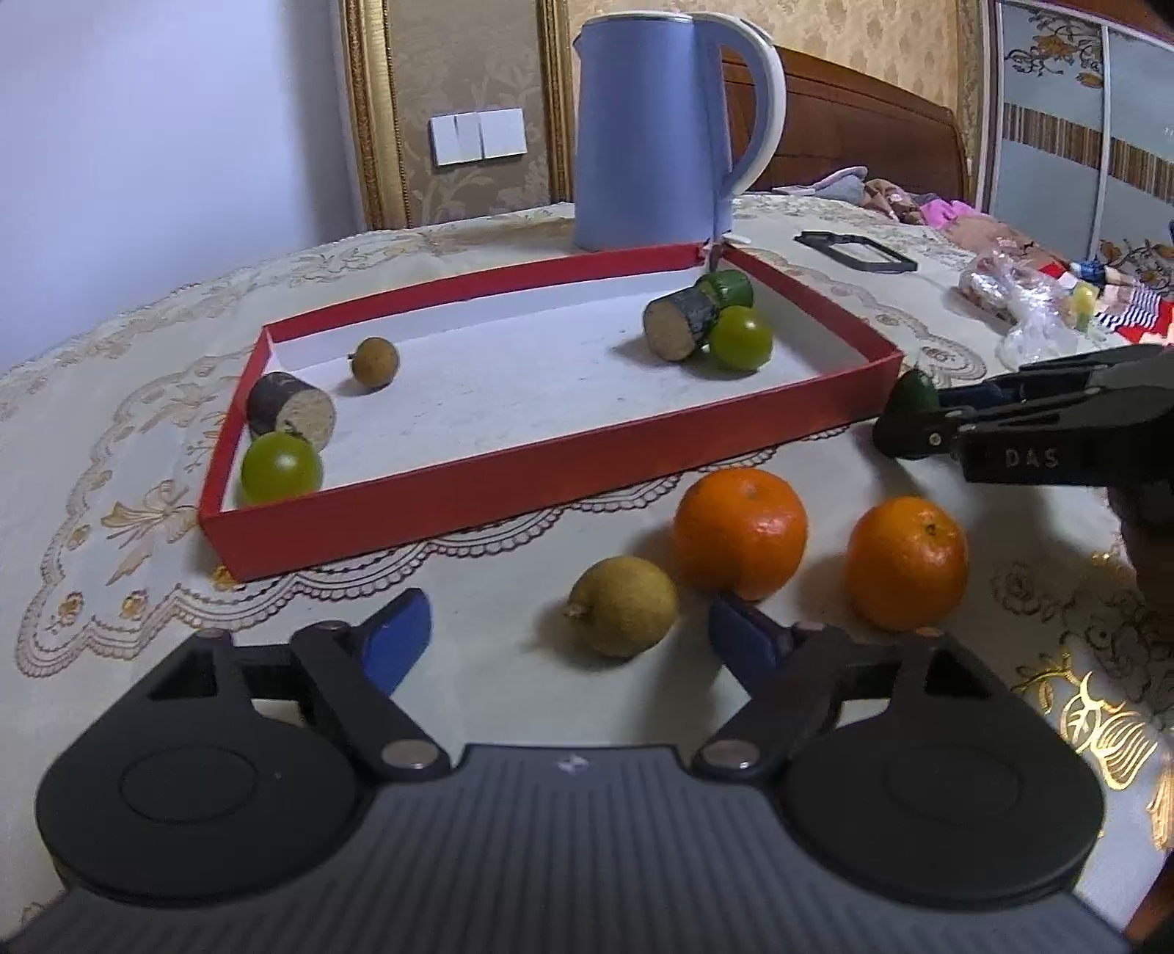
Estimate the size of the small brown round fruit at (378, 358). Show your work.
Physical span ~ 2.7 cm
Endpoints: (358, 382), (392, 343)
Span in pixels = sqrt((392 - 358)**2 + (382 - 343)**2) = 52 px
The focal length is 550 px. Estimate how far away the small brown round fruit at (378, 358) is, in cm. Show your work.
Distance = focal length * physical span / span in pixels = 550 * 2.7 / 52 = 28.6 cm
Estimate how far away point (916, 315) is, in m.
0.357
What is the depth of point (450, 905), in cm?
3.7
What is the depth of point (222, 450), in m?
0.195
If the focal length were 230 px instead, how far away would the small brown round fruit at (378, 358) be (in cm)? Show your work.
Distance = focal length * physical span / span in pixels = 230 * 2.7 / 52 = 11.9 cm
